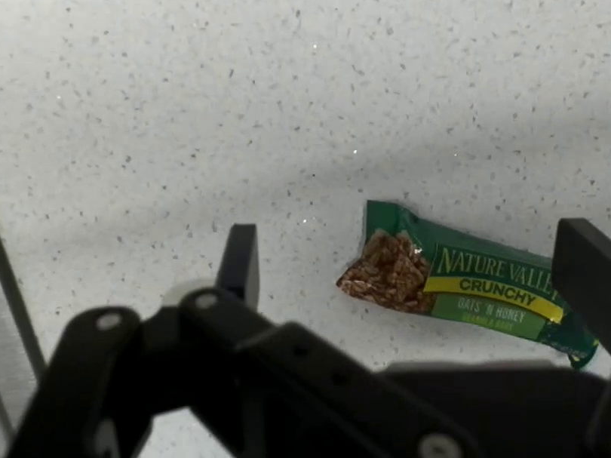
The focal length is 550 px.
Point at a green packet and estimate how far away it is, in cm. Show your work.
Position in the image: (443, 274)
Opposite edges: (464, 321), (491, 241)
Size in pixels = √((491 − 464)² + (321 − 241)²) = 84 px
Actual size ≈ 3.9 cm
Depth = focal length × actual size ÷ size in pixels = 550 × 3.9 ÷ 84 = 25.5 cm
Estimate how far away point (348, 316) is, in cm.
28.5
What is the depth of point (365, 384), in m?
0.081
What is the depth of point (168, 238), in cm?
27.4
